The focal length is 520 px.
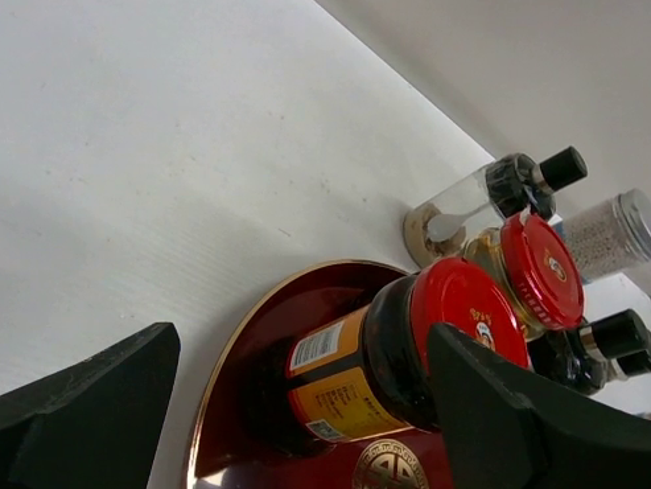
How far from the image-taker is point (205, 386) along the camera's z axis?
0.266 metres

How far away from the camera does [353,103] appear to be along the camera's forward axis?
47.5cm

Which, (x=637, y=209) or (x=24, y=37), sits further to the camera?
(x=637, y=209)

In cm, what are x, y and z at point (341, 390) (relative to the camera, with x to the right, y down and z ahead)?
(0.7, 6.2, 21.6)

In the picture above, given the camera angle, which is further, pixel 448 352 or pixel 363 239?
pixel 363 239

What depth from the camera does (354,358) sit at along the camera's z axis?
0.693 feet

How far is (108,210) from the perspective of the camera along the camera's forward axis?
27.4 cm

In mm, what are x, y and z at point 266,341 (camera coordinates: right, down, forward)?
(-34, 56, 291)

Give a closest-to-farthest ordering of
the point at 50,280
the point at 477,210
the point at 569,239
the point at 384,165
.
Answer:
the point at 50,280 → the point at 477,210 → the point at 569,239 → the point at 384,165

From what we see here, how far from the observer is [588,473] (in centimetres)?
5.9

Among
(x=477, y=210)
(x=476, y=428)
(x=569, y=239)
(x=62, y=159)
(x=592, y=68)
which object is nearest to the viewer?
(x=476, y=428)

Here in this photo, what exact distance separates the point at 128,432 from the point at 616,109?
2.131ft

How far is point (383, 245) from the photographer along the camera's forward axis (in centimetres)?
42.0

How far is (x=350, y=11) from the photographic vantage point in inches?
21.48

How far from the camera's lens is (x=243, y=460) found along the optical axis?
25.5 cm

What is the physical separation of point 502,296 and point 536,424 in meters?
0.157

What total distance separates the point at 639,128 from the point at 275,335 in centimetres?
54.6

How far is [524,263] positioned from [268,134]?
210mm

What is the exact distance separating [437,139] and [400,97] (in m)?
0.061

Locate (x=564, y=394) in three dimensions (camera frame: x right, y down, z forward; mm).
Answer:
(42, 26, 89)

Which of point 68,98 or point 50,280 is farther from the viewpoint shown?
point 68,98

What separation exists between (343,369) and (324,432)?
1.64 inches

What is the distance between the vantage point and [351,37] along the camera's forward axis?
525 millimetres
